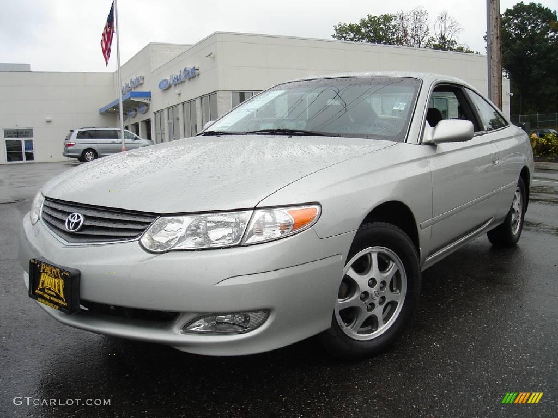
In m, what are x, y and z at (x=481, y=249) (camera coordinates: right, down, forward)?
(1.91, 0.38, 4.79)

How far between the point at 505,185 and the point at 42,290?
11.2 feet

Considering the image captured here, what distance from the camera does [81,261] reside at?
6.84 ft

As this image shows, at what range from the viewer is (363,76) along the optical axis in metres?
3.61

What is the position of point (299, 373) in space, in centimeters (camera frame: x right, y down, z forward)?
(10, 78, 240)

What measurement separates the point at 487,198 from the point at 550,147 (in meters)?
13.6

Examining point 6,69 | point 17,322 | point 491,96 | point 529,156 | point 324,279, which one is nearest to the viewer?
point 324,279

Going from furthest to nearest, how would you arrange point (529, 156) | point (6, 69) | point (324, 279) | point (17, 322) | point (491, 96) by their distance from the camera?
point (6, 69) → point (491, 96) → point (529, 156) → point (17, 322) → point (324, 279)

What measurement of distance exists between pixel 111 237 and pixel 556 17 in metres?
71.0

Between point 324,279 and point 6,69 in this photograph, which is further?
point 6,69

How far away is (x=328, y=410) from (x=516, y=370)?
974 millimetres

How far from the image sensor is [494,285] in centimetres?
372

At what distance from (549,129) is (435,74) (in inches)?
1541

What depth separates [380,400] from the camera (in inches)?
84.8

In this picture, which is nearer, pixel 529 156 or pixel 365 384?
pixel 365 384

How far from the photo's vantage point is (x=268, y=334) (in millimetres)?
2053

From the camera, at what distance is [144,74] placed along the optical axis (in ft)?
114

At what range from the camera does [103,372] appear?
8.02 ft

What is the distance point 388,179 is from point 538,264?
240cm

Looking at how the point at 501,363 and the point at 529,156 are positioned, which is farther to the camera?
the point at 529,156

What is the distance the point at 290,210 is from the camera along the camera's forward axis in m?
2.07

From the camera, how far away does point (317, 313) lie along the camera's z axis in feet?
7.09

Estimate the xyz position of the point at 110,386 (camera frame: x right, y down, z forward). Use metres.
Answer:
(-0.76, 0.80, 2.29)
